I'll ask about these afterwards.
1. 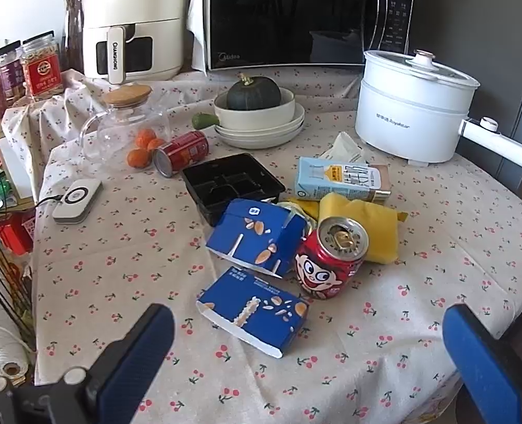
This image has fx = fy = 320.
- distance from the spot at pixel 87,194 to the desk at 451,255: 52.2 cm
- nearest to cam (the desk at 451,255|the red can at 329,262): the red can
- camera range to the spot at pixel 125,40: 54.4 cm
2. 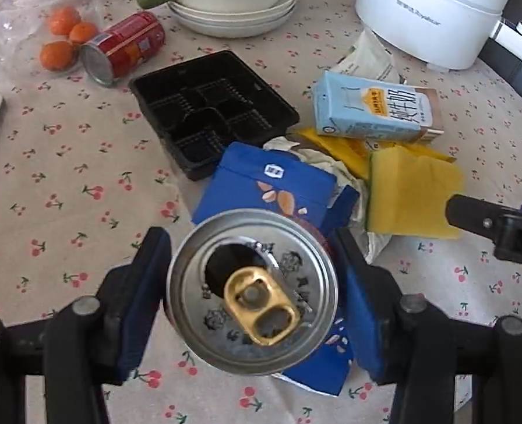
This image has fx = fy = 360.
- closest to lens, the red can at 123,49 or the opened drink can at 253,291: the opened drink can
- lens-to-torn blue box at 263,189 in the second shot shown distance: 24.9 cm
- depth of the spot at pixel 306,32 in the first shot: 57.2 cm
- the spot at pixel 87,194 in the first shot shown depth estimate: 44.0 cm
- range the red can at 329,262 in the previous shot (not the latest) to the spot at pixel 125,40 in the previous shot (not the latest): 59.1 cm
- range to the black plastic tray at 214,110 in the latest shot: 30.0 cm
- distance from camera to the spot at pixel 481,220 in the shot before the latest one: 40.5 cm
